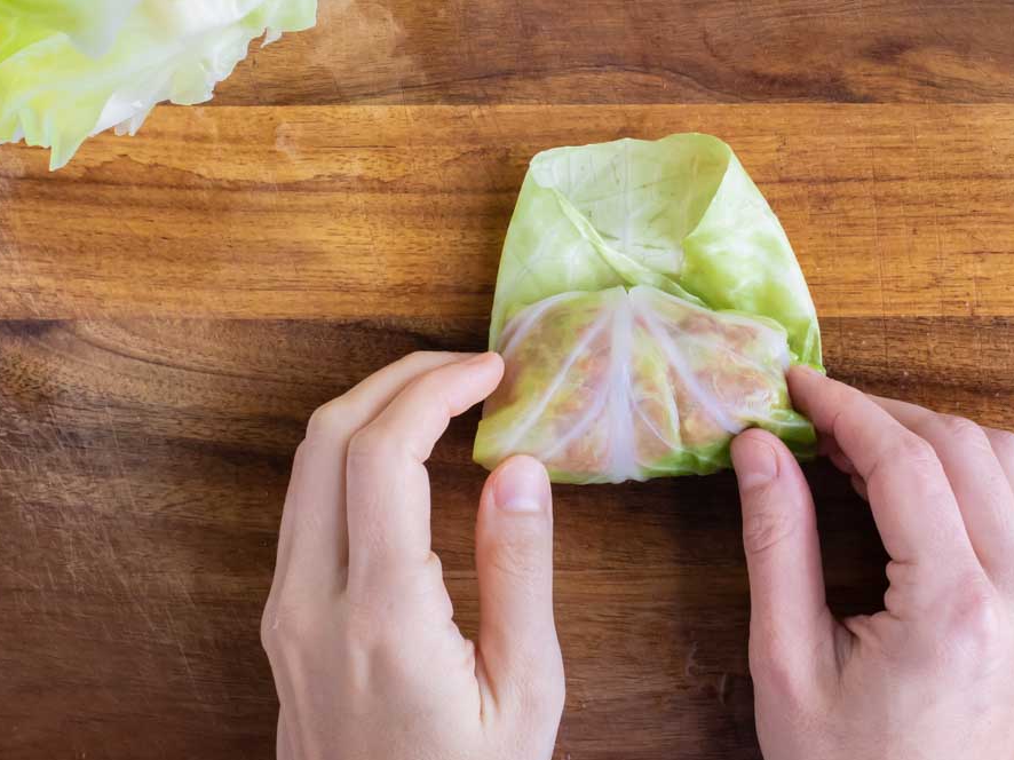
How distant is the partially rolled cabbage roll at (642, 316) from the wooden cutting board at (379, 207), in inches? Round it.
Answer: approximately 4 inches
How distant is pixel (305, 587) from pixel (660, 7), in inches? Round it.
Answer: approximately 8 inches
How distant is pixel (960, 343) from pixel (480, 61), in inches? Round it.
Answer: approximately 7 inches
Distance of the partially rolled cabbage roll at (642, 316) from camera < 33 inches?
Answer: yes
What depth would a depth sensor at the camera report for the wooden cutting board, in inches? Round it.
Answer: approximately 23 inches
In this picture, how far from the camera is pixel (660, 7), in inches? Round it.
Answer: approximately 23 inches
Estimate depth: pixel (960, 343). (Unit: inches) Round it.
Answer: approximately 24 inches
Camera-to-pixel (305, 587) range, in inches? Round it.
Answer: approximately 22 inches
